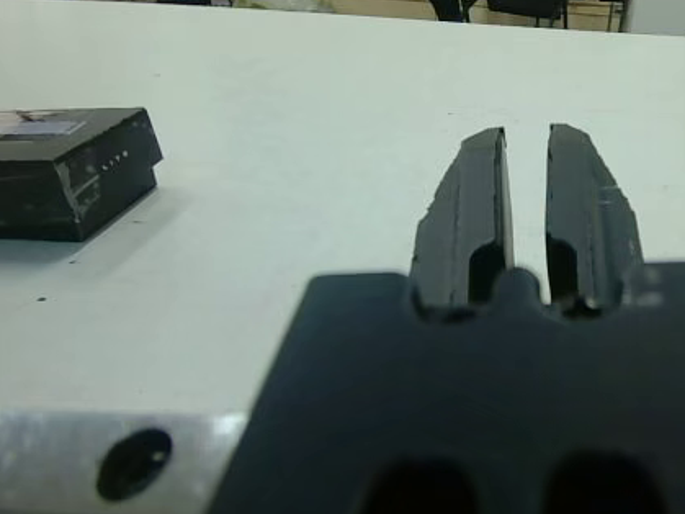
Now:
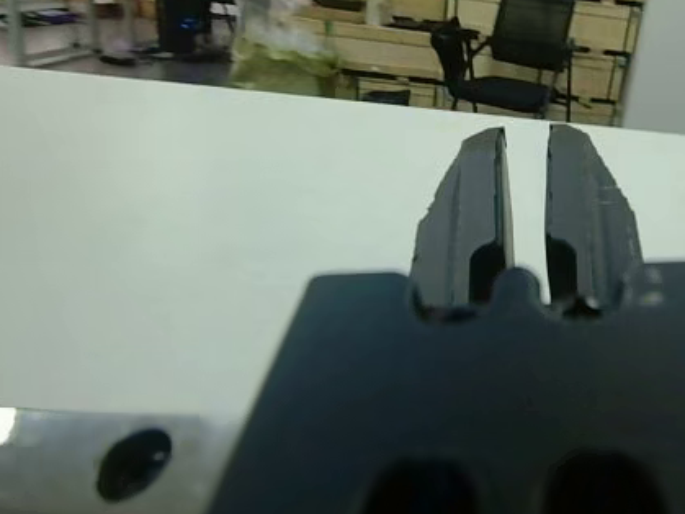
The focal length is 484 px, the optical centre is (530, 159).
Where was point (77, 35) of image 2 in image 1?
hidden
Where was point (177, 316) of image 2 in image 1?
[194, 118]
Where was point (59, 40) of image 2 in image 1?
hidden
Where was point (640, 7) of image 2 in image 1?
out of view
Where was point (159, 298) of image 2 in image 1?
[178, 110]
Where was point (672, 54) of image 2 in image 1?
out of view
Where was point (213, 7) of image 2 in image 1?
out of view
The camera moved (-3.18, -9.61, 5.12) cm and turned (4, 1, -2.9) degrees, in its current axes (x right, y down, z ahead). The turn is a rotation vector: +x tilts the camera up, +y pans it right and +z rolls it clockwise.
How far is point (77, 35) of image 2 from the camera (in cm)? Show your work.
Match in image 1: hidden, so can't triangulate
Depth: about 350.5 cm
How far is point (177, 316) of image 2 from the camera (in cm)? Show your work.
Match in image 1: (194, 118)
Lens distortion: small
With the camera's turn undone = (194, 118) rotated by (-4, -1, 2.9) degrees = (185, 134)
Shift in y = 134 - 316 = -182 px
Pixels from centre = 134 - 159 = -25 px
Depth = (focal length * move down - pixels from centre * move ahead) / shift = (484 * (-9.61) - (-25) * 5.12) / (-182) = (-4651.24 - (-128)) / (-182) = -4523.24 / (-182) = 24.9 cm
